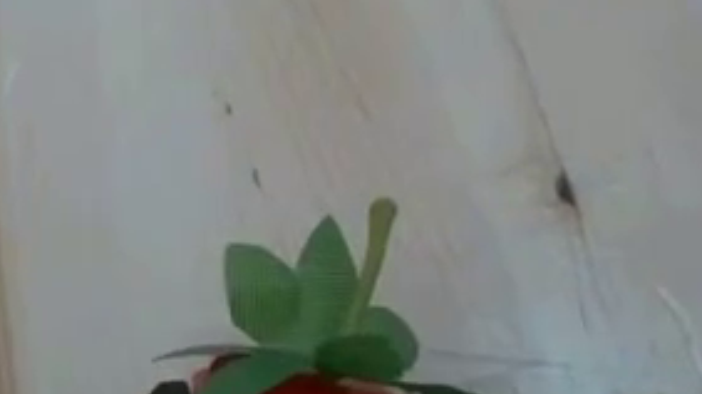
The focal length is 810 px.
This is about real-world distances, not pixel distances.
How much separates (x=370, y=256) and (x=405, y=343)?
0.052 feet

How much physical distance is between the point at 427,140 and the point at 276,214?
2.8cm

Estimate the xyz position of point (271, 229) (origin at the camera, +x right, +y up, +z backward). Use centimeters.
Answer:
(-1.3, -0.5, -12.8)

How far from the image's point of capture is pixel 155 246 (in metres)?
0.126

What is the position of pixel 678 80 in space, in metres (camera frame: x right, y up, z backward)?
(0.052, 0.018, -0.143)

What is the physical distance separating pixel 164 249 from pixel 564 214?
6.2 cm

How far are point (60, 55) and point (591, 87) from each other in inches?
3.53

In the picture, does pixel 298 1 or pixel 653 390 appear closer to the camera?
pixel 653 390

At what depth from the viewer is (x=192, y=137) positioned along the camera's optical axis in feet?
0.440

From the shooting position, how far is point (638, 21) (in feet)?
0.485

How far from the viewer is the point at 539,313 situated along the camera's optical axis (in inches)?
4.92

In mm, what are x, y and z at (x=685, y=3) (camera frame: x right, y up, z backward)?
(56, 32, -150)

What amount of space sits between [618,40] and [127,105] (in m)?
0.083

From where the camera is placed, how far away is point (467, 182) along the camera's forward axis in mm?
133

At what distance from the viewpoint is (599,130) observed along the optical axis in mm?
139

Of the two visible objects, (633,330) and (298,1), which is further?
(298,1)

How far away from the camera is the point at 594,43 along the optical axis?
0.477 ft

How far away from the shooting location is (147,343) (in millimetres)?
119

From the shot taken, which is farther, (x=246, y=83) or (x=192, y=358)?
(x=246, y=83)

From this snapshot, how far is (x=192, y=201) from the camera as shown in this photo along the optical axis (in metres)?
0.129

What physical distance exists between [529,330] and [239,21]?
0.233 feet
